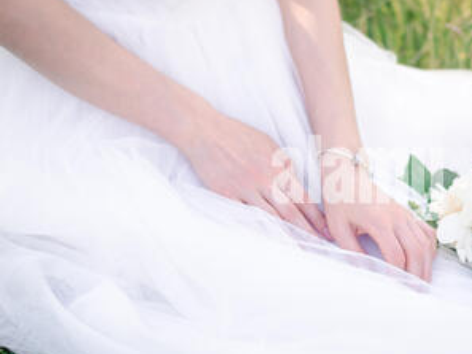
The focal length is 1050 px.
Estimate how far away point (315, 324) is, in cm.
102.6
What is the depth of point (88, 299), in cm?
106.2
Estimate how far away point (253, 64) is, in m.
1.25
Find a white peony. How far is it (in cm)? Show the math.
Position in the image: (461, 213)
Opposite edges: (460, 259), (468, 173)
Span in pixels = sqrt((468 - 460)**2 + (259 - 173)**2) = 86 px
True span ~ 9.1 cm
Depth = focal length * true span / span in pixels = 1050 * 9.1 / 86 = 111.1 cm
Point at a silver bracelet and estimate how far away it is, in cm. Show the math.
Position in the image: (348, 156)
Opposite edges: (321, 150), (371, 165)
Span in pixels = sqrt((371 - 321)**2 + (165 - 150)**2) = 52 px
True span ~ 5.9 cm
Depth = focal length * true span / span in pixels = 1050 * 5.9 / 52 = 119.1 cm
